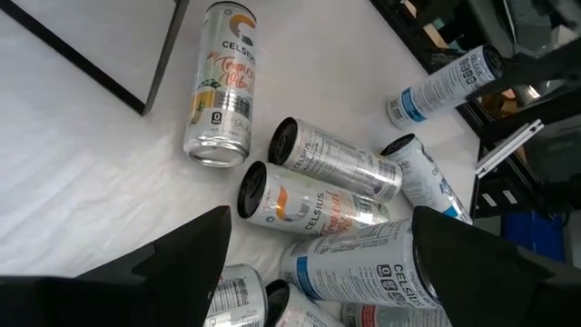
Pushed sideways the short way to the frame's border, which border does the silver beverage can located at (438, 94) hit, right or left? right
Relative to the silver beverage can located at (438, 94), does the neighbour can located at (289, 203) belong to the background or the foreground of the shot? the foreground
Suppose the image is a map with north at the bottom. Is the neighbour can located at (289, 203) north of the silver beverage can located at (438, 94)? yes
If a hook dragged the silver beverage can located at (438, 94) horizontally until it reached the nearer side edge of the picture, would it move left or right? right
